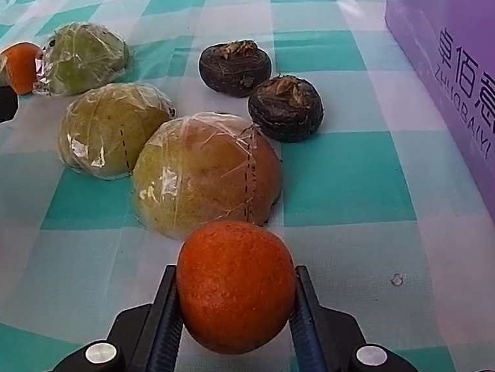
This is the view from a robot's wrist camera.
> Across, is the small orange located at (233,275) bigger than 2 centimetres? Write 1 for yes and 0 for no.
1
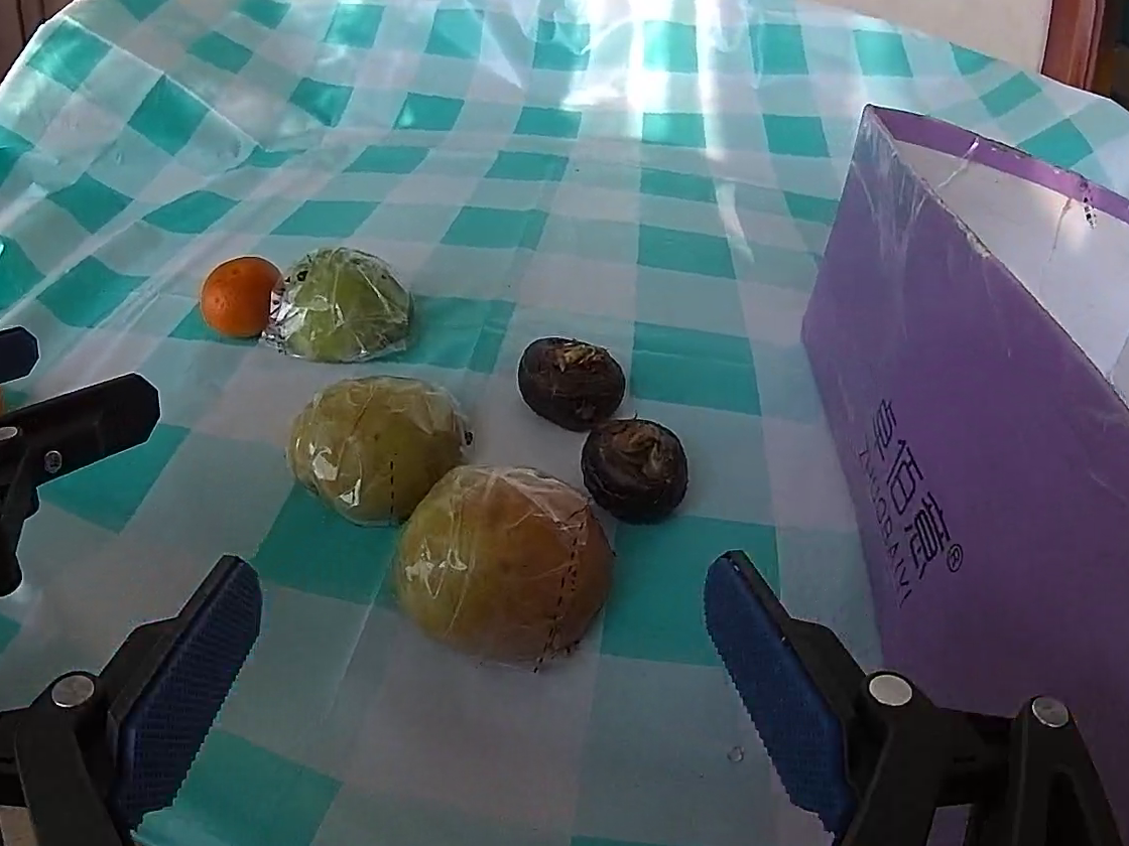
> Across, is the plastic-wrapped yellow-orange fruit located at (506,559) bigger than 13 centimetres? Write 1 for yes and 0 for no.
0
